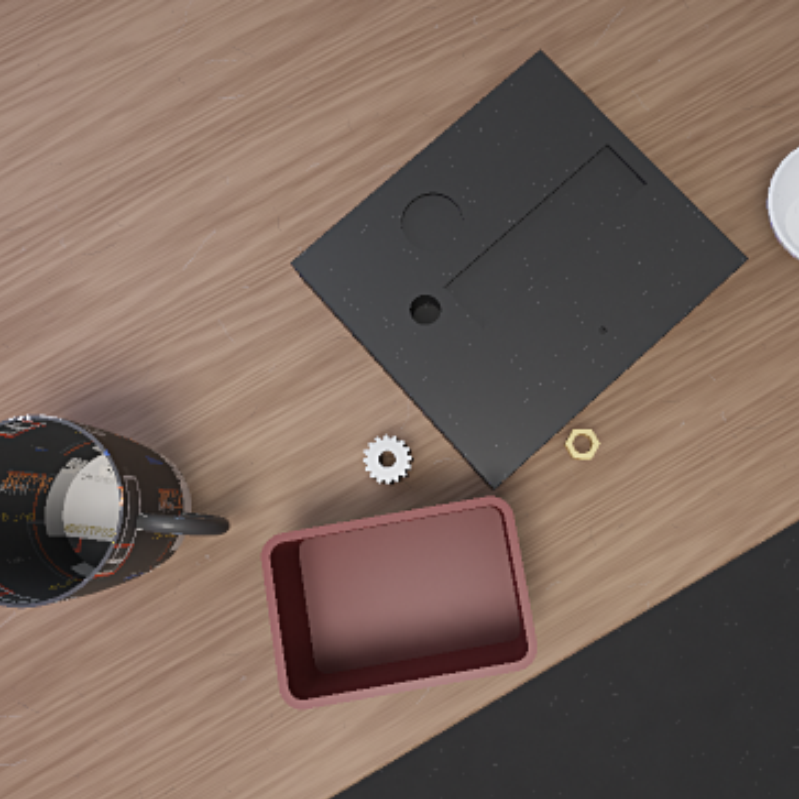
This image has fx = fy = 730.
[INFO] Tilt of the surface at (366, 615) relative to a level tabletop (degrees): 0
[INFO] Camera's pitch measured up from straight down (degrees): 11
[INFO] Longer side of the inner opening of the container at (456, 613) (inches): 5.2
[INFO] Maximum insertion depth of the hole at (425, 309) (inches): 0.8
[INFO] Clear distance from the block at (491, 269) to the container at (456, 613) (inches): 0.2
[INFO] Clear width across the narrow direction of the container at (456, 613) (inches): 3.4
